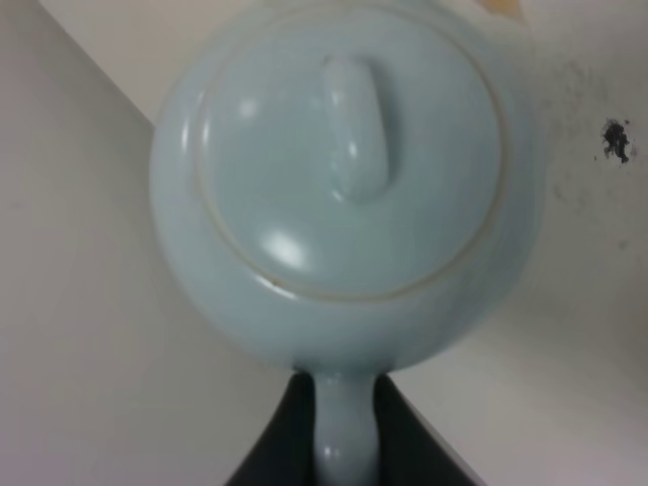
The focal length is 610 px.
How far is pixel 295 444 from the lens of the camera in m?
0.09

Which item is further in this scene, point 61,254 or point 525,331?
point 61,254

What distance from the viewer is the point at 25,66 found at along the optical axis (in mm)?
419

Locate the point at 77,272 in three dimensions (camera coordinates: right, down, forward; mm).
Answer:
(-148, 15, 363)

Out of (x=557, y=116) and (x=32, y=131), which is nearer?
(x=557, y=116)

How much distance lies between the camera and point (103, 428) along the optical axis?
1.074 feet

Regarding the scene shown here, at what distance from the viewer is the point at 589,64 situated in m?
0.17

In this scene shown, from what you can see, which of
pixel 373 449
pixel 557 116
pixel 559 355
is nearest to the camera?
pixel 373 449

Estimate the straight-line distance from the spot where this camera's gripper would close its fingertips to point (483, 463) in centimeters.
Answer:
21.5

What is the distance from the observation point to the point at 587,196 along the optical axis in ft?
0.62

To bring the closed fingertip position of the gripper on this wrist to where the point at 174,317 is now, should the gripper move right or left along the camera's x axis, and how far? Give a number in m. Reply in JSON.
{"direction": "left", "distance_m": 0.095}

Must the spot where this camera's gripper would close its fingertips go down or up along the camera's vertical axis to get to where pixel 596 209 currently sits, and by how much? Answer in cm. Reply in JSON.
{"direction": "up", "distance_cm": 4.2}

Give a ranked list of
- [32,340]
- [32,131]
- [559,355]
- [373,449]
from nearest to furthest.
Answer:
[373,449] → [559,355] → [32,340] → [32,131]

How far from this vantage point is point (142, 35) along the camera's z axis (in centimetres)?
33.1

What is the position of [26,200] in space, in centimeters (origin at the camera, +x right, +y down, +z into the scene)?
(-18.3, -2.8, 37.6)

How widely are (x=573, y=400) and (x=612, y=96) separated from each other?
0.409 ft

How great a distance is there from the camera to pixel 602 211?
0.619 feet

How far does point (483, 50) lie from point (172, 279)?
250mm

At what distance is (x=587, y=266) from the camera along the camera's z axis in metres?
0.20

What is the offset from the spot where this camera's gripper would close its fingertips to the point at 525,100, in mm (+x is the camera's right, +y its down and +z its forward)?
(56, -74, 62)

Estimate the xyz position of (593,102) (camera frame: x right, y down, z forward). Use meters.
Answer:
(0.074, -0.040, 0.174)

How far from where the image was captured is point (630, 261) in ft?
0.63

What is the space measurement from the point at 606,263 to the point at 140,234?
0.912ft

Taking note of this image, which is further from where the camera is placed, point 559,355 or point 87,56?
point 87,56

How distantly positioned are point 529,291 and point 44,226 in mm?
285

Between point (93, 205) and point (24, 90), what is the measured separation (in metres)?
0.10

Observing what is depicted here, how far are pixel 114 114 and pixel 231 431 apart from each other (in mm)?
222
